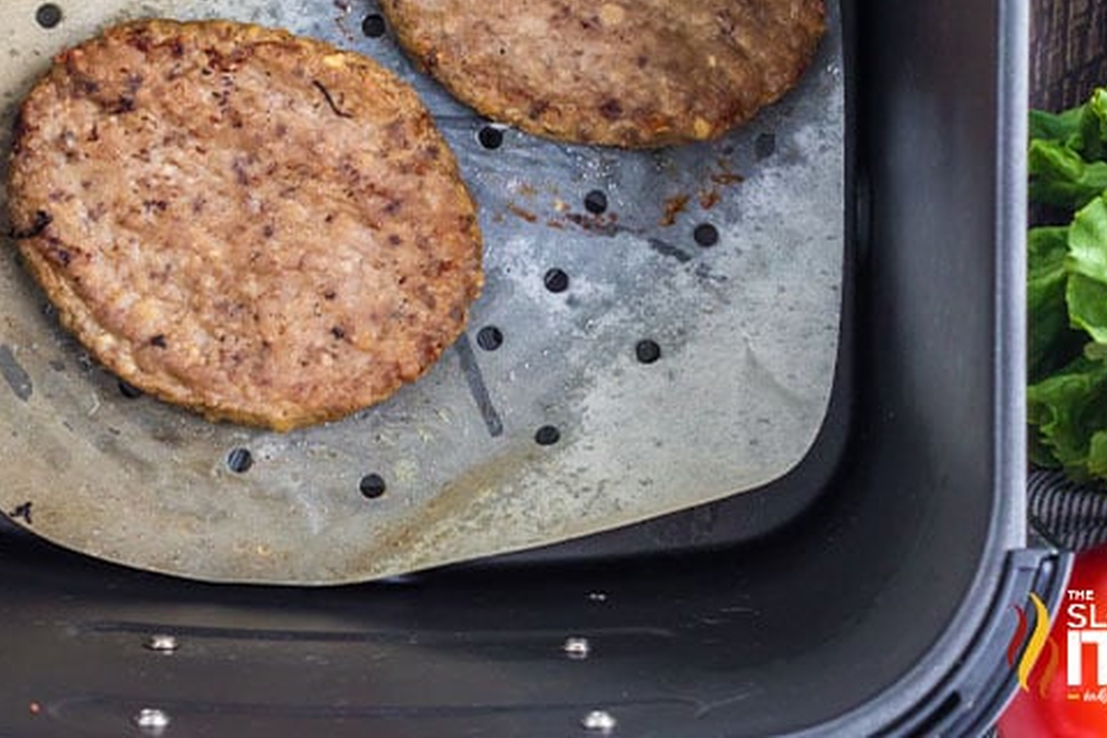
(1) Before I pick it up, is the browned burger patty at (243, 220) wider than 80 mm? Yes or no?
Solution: yes
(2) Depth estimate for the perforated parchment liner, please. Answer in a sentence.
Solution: The camera is 514 mm from the perforated parchment liner.
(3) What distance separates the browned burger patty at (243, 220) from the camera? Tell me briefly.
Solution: 502 mm.
